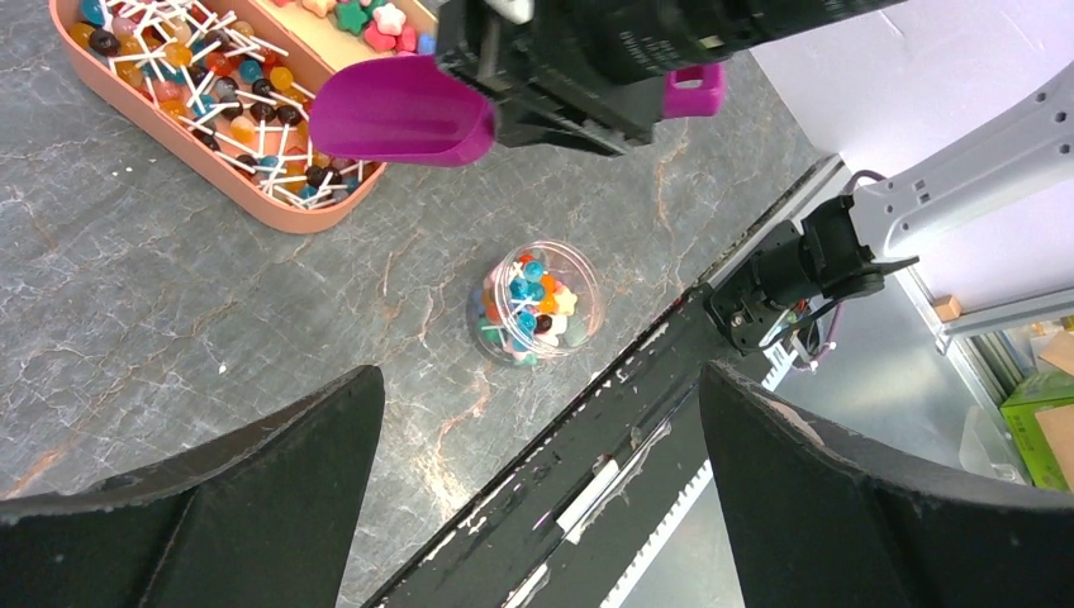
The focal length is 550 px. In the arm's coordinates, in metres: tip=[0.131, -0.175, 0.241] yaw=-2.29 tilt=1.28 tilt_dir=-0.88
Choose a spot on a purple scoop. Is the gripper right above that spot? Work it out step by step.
Purple scoop: pixel (393, 114)
Spot straight below the gripper: (361, 451)
Error right in the picture ≈ -0.023 m (measured in the arm's xy plane; from this camera angle, the point appears right of the landing spot)
Error up in the picture ≈ 0.171 m
Picture right, in the arm's axes = (cos(yaw), sin(yaw)) = (cos(-2.29), sin(-2.29)) = (-0.659, -0.752)
Picture up, in the arm's axes = (-sin(yaw), cos(yaw)) = (0.752, -0.659)
Move = error right · picture right + error up · picture up = -0.023 · (-0.659, -0.752) + 0.171 · (0.752, -0.659) = (0.144, -0.095) m
New position = tip + move = (0.131, -0.175) + (0.144, -0.095) = (0.275, -0.270) m
Distance to move = √(0.144² + (-0.095)²) = 0.173 m
Lined up (within 0.02 m)? 0.173 ≥ 0.02, so no
